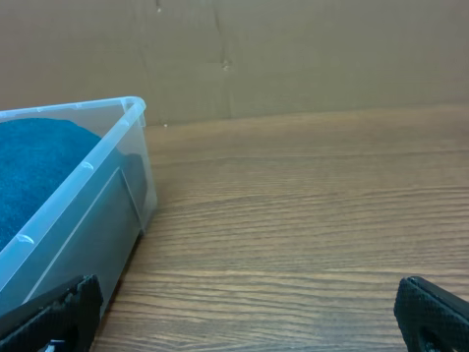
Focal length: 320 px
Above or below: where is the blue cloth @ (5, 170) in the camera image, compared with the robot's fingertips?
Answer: The blue cloth @ (5, 170) appears above the robot's fingertips in the camera image.
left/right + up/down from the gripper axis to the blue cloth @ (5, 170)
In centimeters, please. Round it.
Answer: Go 20 centimeters to the left and 4 centimeters down.
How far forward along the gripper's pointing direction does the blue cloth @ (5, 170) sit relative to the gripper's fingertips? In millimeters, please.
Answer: 170 millimeters.
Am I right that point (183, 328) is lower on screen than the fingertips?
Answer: Yes.
